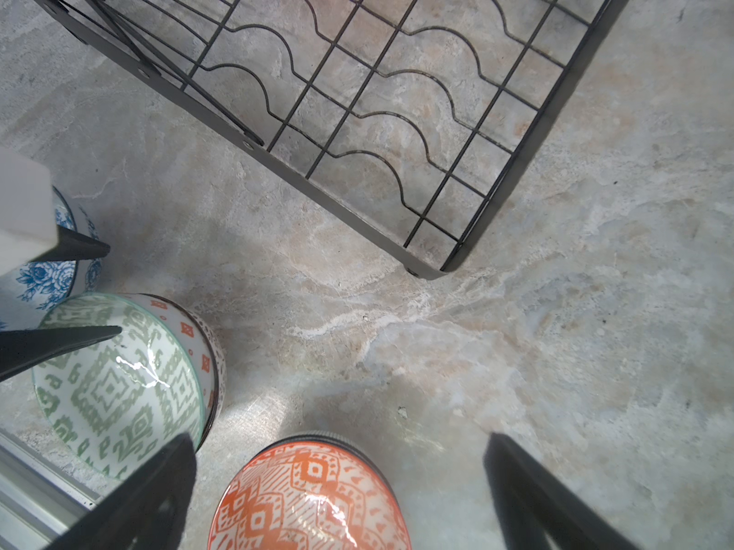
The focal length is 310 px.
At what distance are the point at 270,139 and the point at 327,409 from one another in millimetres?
218

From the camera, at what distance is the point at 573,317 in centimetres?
25.1

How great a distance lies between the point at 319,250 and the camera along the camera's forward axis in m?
0.25

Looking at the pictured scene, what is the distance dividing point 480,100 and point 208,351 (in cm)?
27.0

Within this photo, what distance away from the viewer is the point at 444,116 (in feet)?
0.84

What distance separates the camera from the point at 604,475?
244 mm

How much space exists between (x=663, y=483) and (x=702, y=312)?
0.396ft

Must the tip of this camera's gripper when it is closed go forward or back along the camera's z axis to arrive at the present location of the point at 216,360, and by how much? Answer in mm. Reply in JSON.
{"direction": "forward", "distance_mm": 103}

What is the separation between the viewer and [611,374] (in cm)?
24.8

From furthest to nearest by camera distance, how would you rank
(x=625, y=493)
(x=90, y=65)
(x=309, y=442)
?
(x=90, y=65) → (x=625, y=493) → (x=309, y=442)

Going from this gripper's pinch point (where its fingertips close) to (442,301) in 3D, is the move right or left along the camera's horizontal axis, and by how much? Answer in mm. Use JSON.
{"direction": "right", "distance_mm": 68}

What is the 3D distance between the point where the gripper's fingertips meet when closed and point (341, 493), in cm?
8.8

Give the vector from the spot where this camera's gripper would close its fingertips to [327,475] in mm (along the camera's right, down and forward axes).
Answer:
(-13, 51, 71)

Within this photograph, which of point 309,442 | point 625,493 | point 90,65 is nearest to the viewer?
point 309,442

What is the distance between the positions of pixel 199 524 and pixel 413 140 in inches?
13.56

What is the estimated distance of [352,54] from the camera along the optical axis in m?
0.25

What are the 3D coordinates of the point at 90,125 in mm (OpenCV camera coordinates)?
(-256, -130, 263)

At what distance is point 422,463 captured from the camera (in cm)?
24.5

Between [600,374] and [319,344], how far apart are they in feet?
0.71

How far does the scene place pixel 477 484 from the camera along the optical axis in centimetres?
24.4

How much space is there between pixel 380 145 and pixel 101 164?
0.828ft

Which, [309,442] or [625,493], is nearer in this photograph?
[309,442]

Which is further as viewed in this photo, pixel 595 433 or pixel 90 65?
pixel 90 65

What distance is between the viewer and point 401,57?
0.845 feet

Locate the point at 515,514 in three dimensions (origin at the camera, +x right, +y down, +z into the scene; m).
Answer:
(0.039, 0.060, 0.085)

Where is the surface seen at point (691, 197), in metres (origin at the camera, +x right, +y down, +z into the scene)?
(0.244, -0.055, 0.255)
